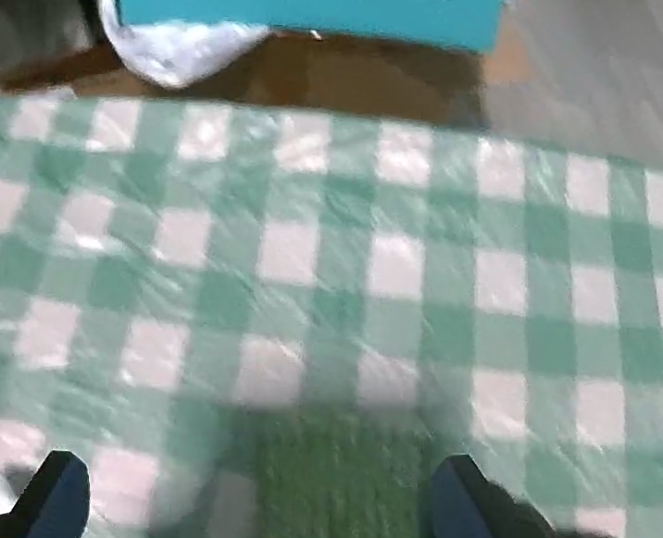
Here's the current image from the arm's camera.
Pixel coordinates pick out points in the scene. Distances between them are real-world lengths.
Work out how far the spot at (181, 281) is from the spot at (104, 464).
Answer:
104 mm
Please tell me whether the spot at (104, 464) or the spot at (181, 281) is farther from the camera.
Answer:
The spot at (181, 281)
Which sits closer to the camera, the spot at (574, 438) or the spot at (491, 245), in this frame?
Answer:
The spot at (574, 438)
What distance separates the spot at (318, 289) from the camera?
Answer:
300 mm
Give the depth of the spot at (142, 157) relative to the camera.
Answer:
323 mm
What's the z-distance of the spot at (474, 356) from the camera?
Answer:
289 mm
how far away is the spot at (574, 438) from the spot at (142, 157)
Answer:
289 mm
